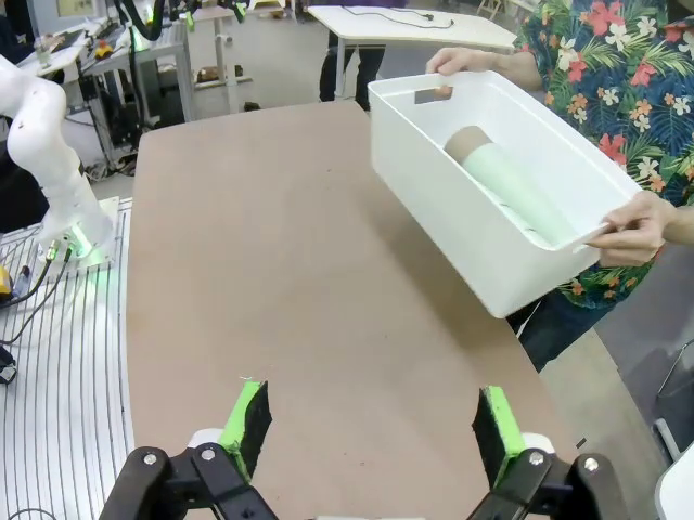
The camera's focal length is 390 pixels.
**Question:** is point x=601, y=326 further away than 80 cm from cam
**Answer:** Yep.

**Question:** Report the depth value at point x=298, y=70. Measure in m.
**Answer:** I'd say 3.133 m.

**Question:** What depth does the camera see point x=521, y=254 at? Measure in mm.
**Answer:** About 374 mm.

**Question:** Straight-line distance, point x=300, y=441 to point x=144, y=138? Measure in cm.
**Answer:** Estimated: 85.7 cm.

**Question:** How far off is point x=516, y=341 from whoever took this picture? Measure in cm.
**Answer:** 58.9 cm.

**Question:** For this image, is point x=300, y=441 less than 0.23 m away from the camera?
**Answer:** Nope.

